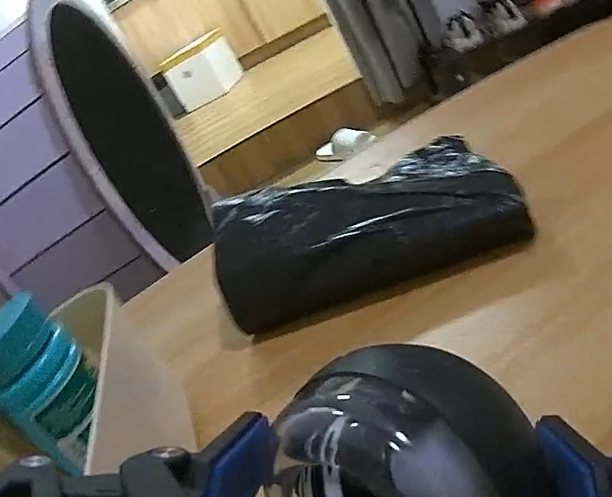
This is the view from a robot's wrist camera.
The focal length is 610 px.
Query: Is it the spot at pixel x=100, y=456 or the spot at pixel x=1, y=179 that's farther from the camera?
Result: spot at pixel x=1, y=179
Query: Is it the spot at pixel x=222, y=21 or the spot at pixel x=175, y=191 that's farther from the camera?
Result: spot at pixel x=222, y=21
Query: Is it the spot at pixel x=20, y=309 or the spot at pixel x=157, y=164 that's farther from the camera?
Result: spot at pixel x=157, y=164
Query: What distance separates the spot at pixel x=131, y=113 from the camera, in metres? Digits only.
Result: 1.63
